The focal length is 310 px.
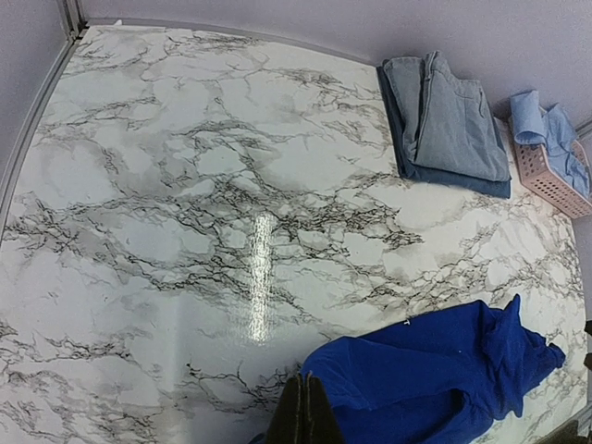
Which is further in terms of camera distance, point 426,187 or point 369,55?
point 369,55

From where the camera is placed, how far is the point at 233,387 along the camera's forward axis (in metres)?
0.291

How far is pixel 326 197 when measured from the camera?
390mm

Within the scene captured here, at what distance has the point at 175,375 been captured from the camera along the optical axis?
277mm

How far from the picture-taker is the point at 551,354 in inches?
14.02

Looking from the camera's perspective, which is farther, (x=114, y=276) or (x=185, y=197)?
(x=185, y=197)

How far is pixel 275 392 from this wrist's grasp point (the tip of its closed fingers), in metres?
0.244

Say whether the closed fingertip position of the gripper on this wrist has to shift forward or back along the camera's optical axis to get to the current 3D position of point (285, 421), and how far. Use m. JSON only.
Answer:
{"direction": "back", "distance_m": 0.027}

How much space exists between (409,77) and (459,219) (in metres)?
0.242

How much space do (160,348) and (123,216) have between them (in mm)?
148

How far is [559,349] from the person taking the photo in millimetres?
364

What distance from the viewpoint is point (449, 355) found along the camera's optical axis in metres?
0.352

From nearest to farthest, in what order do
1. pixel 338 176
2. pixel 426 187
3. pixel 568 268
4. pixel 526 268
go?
pixel 338 176
pixel 426 187
pixel 526 268
pixel 568 268

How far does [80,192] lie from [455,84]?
587 millimetres

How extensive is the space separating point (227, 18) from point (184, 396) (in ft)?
1.775

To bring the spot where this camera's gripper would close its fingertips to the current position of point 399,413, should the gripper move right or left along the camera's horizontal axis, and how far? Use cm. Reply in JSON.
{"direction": "right", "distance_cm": 11.4}

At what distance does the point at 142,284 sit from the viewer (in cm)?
29.5

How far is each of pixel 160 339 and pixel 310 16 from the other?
0.506 m

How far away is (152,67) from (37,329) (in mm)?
370

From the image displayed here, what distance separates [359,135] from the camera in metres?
0.438

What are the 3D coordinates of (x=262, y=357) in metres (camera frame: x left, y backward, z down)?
(0.042, -0.310, 0.137)

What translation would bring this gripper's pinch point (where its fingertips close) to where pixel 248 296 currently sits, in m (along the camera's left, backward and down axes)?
(0.058, -0.232, 0.020)

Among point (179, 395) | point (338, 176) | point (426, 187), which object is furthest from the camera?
point (426, 187)

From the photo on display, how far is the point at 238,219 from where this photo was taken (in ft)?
1.140

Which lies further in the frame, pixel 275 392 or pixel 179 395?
pixel 275 392

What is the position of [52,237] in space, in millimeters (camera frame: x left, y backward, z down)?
(281, -273, 10)

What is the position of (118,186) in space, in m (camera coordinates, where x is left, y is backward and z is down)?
(0.210, -0.315, -0.048)
